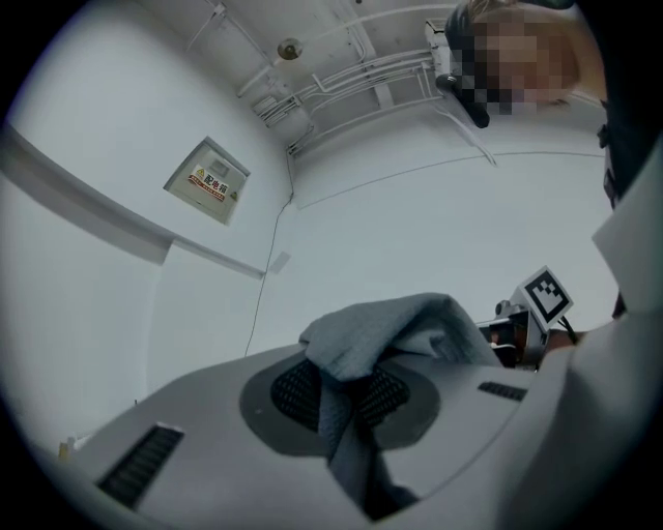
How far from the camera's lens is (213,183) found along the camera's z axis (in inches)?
33.32

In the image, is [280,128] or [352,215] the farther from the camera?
[280,128]

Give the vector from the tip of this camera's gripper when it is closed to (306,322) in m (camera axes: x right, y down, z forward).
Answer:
(-0.187, 0.319, 0.840)

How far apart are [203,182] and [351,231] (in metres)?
1.056

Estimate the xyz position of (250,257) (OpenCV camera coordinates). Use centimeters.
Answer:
(-59.2, -4.7, 102.4)

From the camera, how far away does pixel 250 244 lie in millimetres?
1040

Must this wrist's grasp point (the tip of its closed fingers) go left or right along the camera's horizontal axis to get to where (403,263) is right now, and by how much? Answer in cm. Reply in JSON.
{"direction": "right", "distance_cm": 37.0}

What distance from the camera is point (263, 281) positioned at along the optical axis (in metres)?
1.137

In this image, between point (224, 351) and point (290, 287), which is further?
point (290, 287)

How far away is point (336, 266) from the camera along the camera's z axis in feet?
3.304

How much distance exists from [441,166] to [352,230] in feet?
2.683

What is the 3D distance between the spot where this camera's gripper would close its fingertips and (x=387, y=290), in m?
0.754

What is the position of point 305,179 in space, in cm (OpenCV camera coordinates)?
(-31.3, -90.6, 154.3)

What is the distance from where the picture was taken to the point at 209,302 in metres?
0.755

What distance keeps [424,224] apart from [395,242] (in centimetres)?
20.8

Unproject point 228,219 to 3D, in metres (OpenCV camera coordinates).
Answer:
(-0.721, -0.301, 0.929)

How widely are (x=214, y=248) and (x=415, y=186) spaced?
1348 mm

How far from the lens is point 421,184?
3.021 ft

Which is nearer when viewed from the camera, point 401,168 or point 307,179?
point 401,168

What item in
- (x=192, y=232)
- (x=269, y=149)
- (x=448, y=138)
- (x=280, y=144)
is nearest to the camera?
(x=192, y=232)

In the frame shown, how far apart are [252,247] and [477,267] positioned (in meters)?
1.381

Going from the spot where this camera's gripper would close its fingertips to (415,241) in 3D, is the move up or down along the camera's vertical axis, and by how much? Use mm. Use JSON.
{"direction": "up", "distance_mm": 180}

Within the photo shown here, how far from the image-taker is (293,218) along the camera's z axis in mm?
1363

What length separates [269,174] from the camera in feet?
4.344

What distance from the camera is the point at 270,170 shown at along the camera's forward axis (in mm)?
1343

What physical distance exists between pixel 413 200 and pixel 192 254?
1.380m

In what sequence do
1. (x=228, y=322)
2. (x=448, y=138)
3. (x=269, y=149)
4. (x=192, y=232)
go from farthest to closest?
(x=269, y=149)
(x=448, y=138)
(x=228, y=322)
(x=192, y=232)
